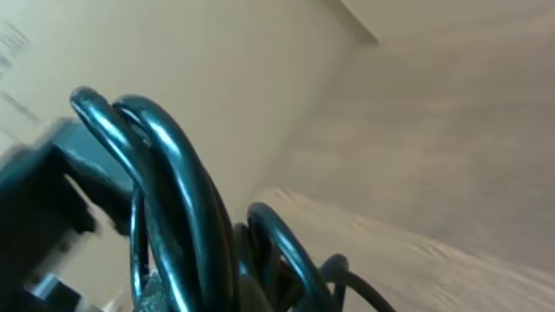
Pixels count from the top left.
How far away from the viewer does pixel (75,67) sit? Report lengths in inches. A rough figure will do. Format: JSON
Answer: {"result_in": 36}
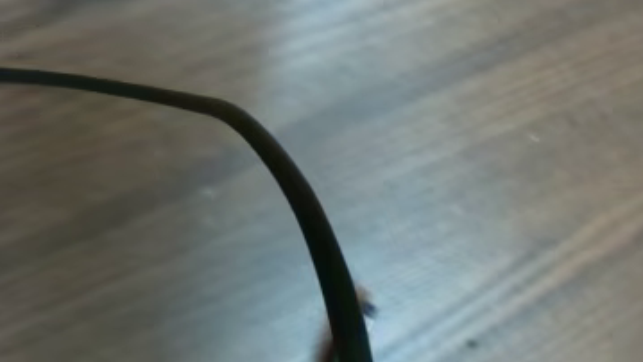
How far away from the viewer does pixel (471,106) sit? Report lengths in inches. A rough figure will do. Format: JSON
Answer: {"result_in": 9}
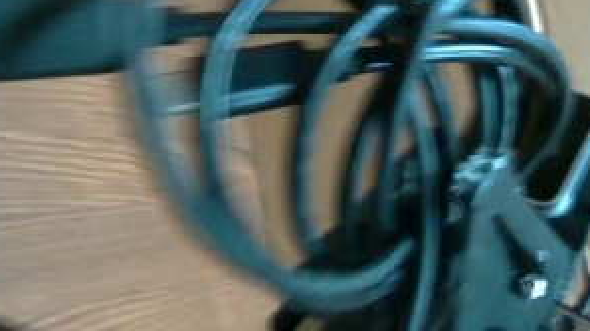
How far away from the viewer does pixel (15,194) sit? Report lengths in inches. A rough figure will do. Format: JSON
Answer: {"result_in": 23}
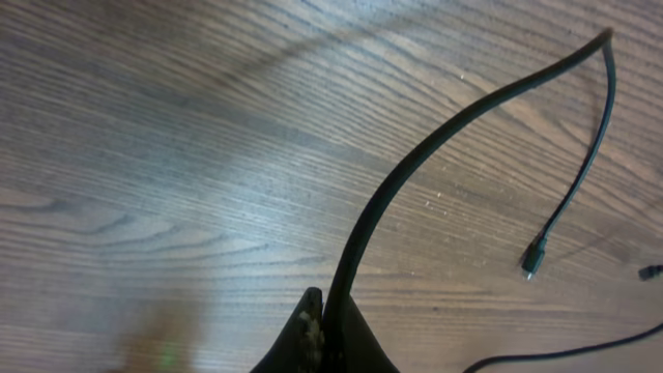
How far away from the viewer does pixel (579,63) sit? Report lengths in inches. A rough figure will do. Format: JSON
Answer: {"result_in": 9}
